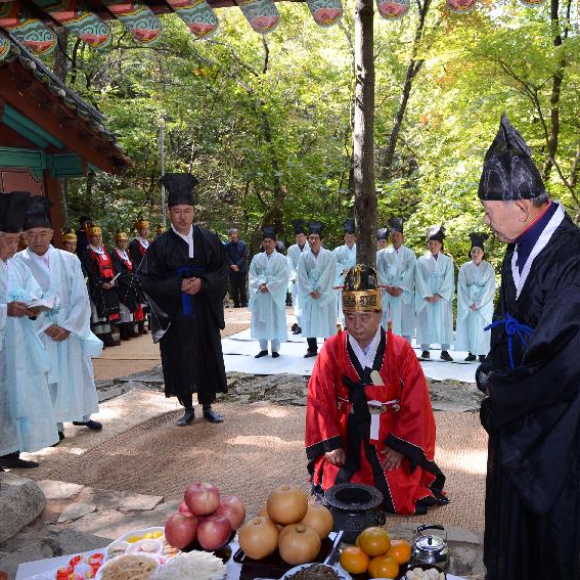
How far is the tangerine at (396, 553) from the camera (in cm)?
269.7
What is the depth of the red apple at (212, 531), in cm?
283.6
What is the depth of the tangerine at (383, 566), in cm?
261.5
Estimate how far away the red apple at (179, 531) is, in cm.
284.0
